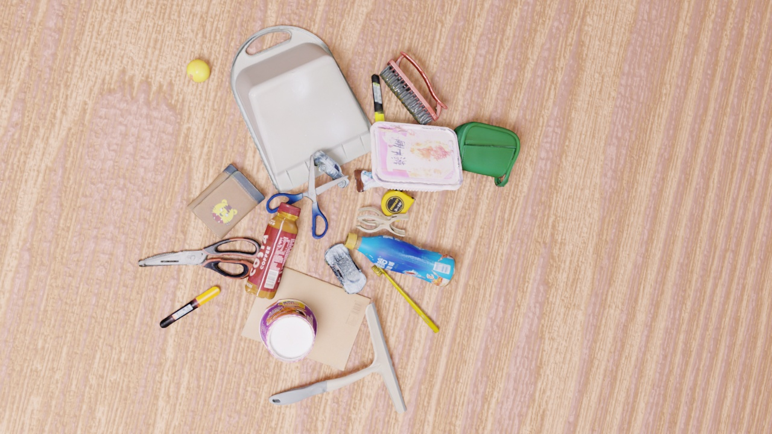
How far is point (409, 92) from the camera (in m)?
1.04
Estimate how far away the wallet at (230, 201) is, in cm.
101.8
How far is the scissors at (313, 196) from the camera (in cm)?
103.0
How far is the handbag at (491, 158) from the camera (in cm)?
110.7
